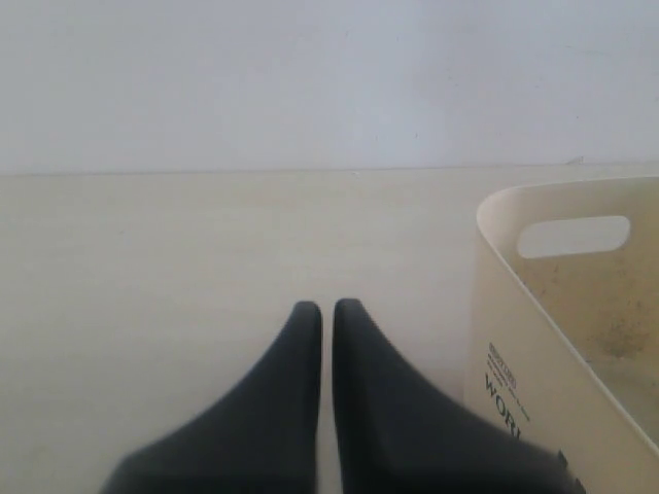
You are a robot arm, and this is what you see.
Is the spot at (368, 165) in front of the spot at (208, 290), as seen from the camera? True or false?
false
Is the spot at (594, 25) or the spot at (280, 388) the nearer one?
spot at (280, 388)
Q: distance between the spot at (280, 388) and the spot at (368, 165) in cm?
63.0
Which one is closer up, the spot at (556, 437) or the spot at (358, 67)?
spot at (556, 437)
Estimate the camera's range to the spot at (650, 419). Report lengths in cm.
34.6
Measure the straight-line distance from the spot at (556, 437) to the spot at (358, 67). Report lengths in cm.
50.7
I want to know how far the spot at (650, 419) is from the spot at (594, 25). Report lengths in cm.
46.5
